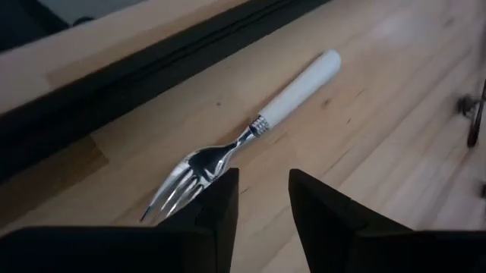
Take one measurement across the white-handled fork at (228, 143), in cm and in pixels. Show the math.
Physical size: about 16.9 cm
Opposite edges: (140, 220), (335, 51)
Size in the image = sqrt((335 - 140)^2 + (220 - 51)^2) = 258 px
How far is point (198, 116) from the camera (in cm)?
13.6
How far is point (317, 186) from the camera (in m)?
0.09
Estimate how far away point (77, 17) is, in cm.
10.5
